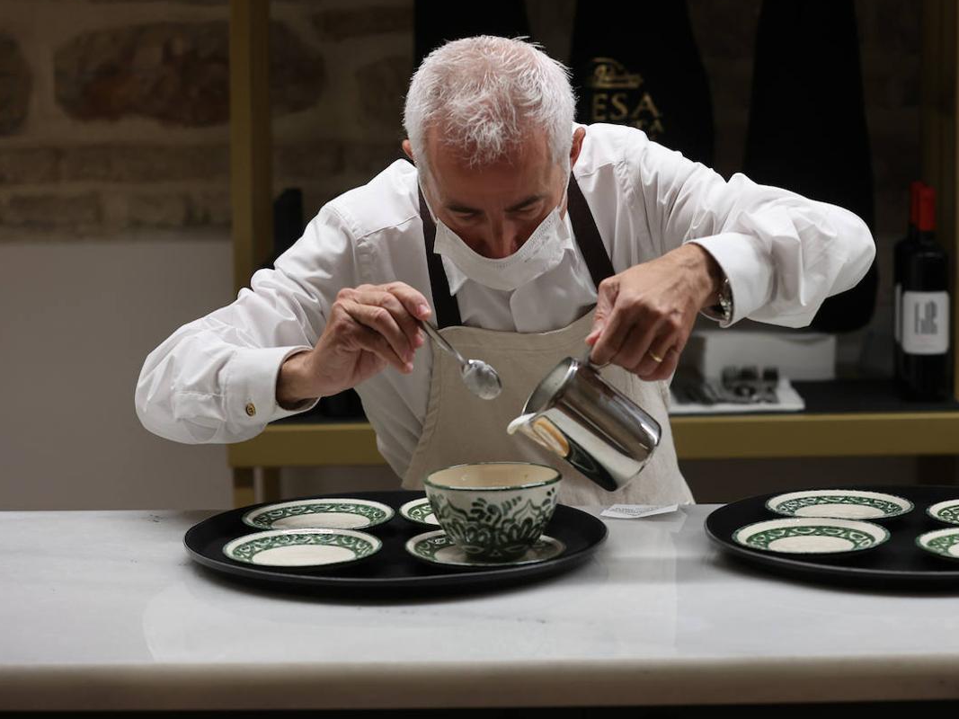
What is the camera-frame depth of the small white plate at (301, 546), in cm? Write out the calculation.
Edge pixels: (222, 548), (380, 548)
Real size across the view ≈ 15.1 cm
Size in pixels = 380 - 222 = 158 px
Focal length ≈ 2960 px
Distance from the camera = focal length · real size / size in pixels = 2960 · 15.1 / 158 = 282.9 cm
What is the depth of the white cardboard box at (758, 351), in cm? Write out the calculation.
Edge pixels: (684, 354), (836, 355)
Real size across the view ≈ 21.4 cm
Size in pixels = √((836 - 684)² + (355 - 354)²) = 152 px
Distance from the camera = focal length · real size / size in pixels = 2960 · 21.4 / 152 = 416.7 cm
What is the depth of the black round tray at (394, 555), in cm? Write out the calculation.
Edge pixels: (182, 542), (605, 542)
Real size across the view ≈ 39.2 cm
Size in pixels = 605 - 182 = 423 px
Distance from the camera = focal length · real size / size in pixels = 2960 · 39.2 / 423 = 274.3 cm
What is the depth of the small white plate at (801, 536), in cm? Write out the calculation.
Edge pixels: (731, 536), (890, 536)
Real size across the view ≈ 15.2 cm
Size in pixels = 890 - 731 = 159 px
Distance from the camera = focal length · real size / size in pixels = 2960 · 15.2 / 159 = 283.0 cm
